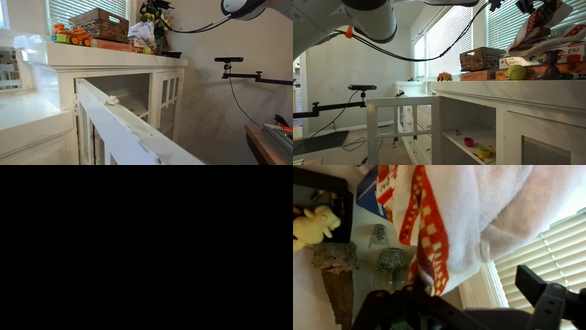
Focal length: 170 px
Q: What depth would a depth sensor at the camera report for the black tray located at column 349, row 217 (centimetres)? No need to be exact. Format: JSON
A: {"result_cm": 35}
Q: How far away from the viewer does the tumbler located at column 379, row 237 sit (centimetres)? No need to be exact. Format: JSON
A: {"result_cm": 44}
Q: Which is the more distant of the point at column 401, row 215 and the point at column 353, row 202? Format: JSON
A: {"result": "point at column 353, row 202"}
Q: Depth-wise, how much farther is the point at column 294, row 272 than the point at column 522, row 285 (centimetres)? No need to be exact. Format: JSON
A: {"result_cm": 27}
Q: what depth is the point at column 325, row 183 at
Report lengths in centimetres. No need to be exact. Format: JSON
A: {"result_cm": 28}
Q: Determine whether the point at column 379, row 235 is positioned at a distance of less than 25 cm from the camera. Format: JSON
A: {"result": false}
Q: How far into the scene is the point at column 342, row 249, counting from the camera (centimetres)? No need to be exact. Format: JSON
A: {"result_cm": 45}
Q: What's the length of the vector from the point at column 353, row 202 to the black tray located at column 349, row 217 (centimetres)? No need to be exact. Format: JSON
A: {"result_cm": 5}
